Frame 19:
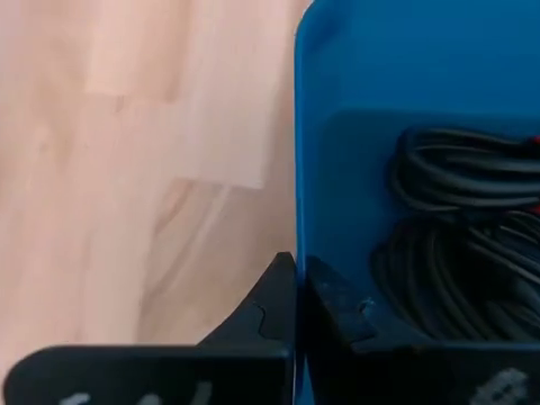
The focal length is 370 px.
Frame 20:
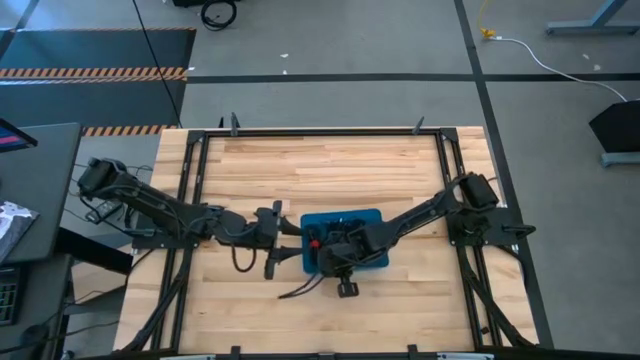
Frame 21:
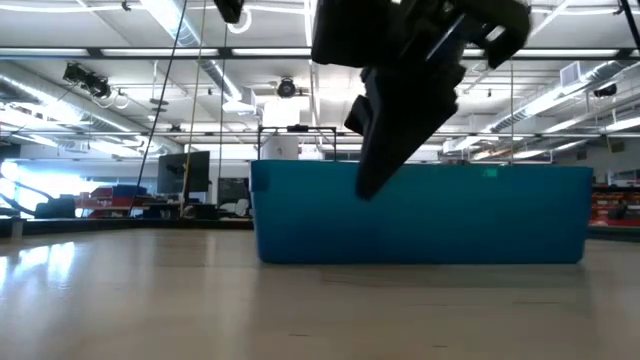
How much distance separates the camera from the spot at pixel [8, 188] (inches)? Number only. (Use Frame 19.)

6.3

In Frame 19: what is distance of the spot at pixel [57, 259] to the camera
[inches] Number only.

6.1

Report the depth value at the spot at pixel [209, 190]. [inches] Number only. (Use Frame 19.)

6.0

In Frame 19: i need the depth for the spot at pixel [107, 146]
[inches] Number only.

6.2

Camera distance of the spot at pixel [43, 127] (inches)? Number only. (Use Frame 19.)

6.3

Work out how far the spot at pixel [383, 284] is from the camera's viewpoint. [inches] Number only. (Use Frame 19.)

5.7

